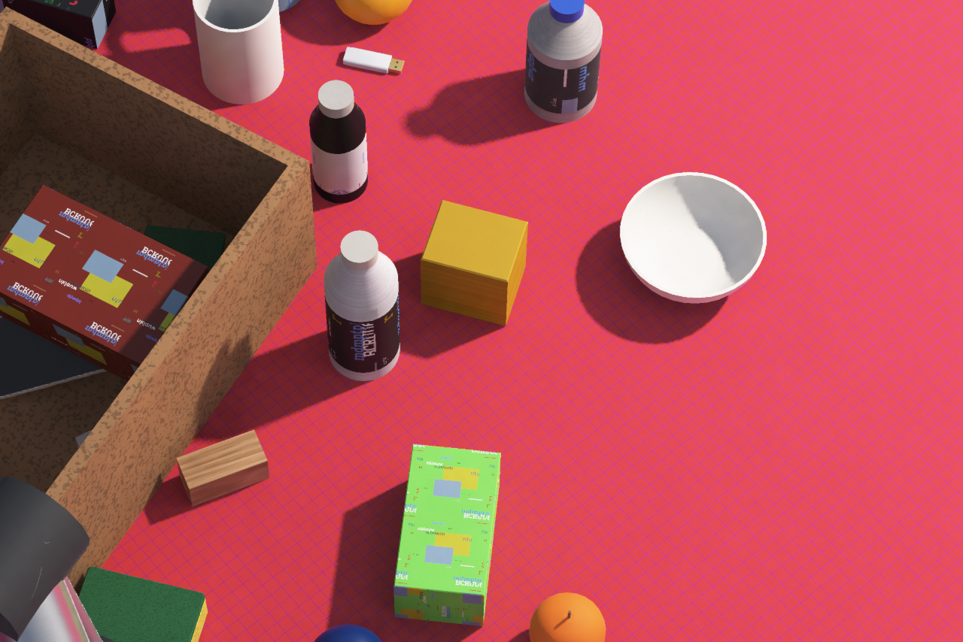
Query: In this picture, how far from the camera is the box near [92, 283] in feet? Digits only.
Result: 7.3
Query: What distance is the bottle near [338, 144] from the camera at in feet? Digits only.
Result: 7.6
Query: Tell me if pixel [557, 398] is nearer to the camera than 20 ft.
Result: Yep
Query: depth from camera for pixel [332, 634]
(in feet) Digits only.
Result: 7.0
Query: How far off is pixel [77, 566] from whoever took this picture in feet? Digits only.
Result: 7.1
